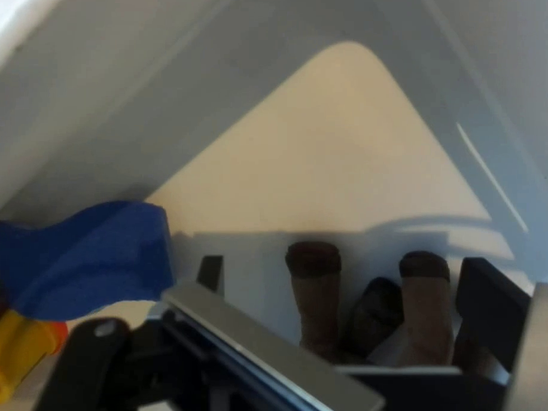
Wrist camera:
<question>how far away is the blue block at (85, 262) from the camera in this shot
Measure in centimetres.</question>
<answer>29.1 cm</answer>
<question>Is distance camera to the brown toy at (315, 310) smaller than 60 cm? True or false?</question>
<answer>true</answer>
<question>From the camera, how far is the slimmer yellow bottle at (4, 354) (centimetres)?</question>
<answer>27.6 cm</answer>
<question>What is the distance between the camera and pixel (314, 178) (centimetres)?</question>
<answer>27.3 cm</answer>
<question>Depth estimate for pixel (39, 282), please. Measure in centimetres.</question>
<answer>29.2 cm</answer>
